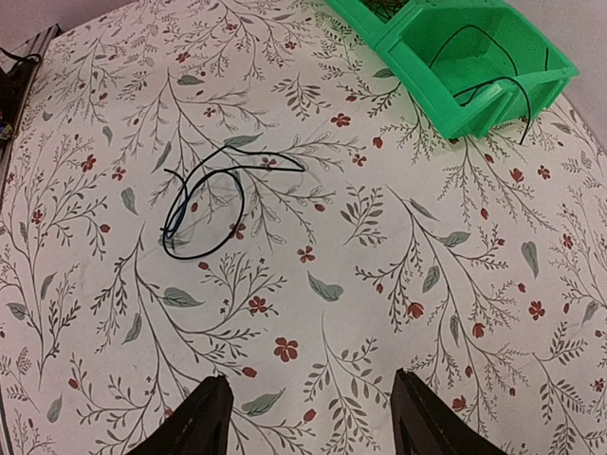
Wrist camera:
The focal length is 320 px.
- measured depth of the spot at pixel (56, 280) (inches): 8.7
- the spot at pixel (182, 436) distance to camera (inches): 2.4
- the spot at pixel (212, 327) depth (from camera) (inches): 8.3
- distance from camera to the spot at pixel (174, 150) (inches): 10.6
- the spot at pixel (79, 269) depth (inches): 8.9
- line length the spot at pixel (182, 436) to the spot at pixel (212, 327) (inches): 6.1
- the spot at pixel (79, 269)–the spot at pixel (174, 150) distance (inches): 5.3
